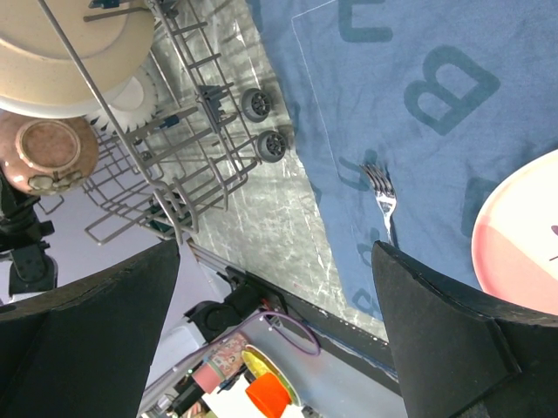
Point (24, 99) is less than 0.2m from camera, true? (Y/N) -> N
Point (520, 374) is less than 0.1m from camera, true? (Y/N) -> Y
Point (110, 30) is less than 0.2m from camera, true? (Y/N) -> N
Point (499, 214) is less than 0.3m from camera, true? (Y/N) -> Y
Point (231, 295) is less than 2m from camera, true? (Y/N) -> Y
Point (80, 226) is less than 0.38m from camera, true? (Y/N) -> N
